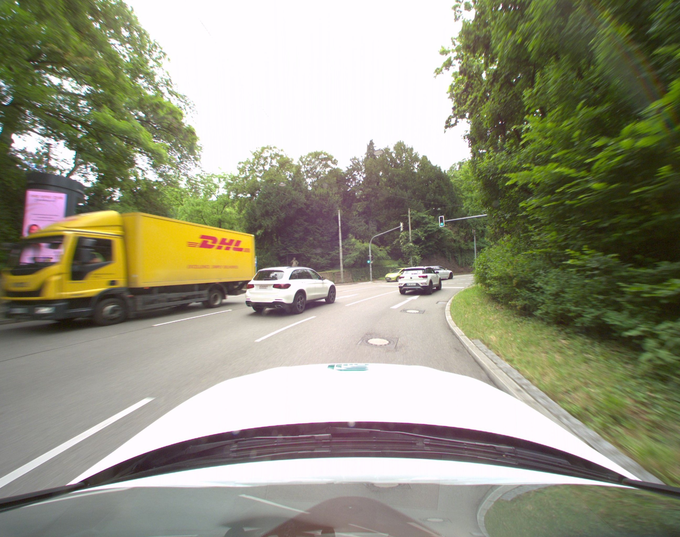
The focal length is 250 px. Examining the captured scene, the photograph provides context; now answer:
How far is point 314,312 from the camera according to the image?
355 inches

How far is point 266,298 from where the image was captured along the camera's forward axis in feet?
25.7

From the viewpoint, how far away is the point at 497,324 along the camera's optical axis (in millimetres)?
5567

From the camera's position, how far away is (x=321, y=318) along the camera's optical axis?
7732mm

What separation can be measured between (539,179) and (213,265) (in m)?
10.4

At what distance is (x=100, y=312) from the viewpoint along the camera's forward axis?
6894 mm

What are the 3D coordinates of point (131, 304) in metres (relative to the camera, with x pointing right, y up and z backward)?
(-6.33, -1.09, -7.53)

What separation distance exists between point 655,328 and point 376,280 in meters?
29.5

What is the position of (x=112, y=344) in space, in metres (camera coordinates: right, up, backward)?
(-4.75, -1.57, -5.20)

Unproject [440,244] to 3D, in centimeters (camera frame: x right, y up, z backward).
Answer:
(1451, 332, -3847)

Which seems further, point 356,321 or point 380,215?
point 380,215

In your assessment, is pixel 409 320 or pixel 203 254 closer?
pixel 409 320

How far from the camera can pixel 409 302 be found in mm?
11138

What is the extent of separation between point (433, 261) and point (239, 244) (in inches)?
1254

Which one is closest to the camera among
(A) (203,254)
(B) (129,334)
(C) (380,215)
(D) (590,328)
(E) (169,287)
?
(D) (590,328)

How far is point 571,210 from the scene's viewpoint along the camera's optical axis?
161 inches

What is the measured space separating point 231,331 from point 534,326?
657cm

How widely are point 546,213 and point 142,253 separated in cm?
1076

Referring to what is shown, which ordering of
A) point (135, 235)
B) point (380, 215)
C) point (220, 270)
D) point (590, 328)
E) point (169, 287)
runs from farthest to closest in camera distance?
point (380, 215)
point (220, 270)
point (169, 287)
point (135, 235)
point (590, 328)

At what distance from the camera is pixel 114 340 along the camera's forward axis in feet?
17.8

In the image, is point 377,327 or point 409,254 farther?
point 409,254

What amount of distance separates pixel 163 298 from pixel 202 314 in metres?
1.26

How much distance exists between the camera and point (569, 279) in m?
4.83
